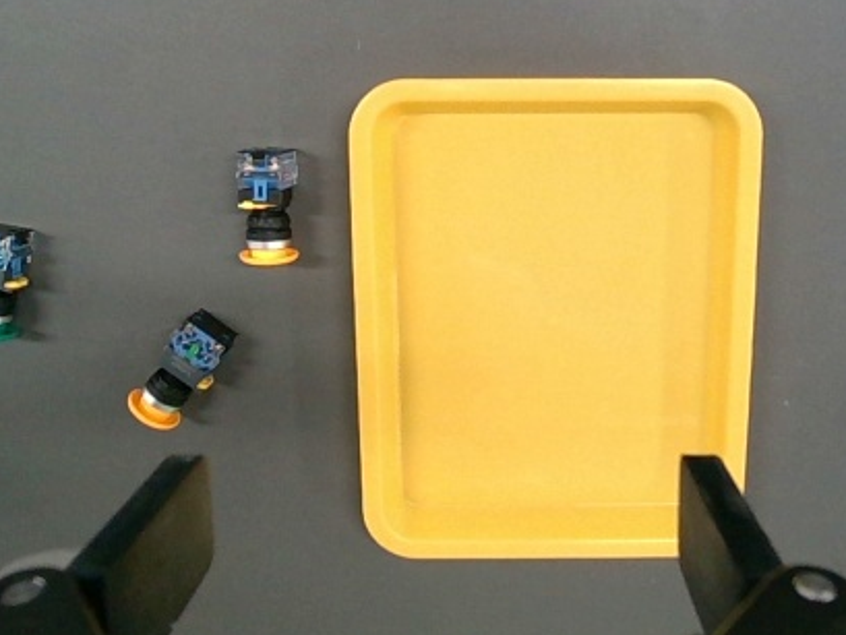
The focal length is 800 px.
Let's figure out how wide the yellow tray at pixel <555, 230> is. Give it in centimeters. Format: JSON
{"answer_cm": 26}
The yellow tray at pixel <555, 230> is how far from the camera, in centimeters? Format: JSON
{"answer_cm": 55}
